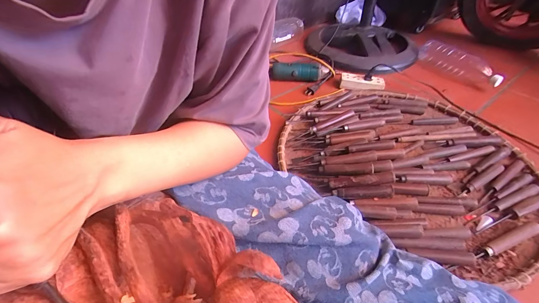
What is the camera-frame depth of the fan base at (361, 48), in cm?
96.0
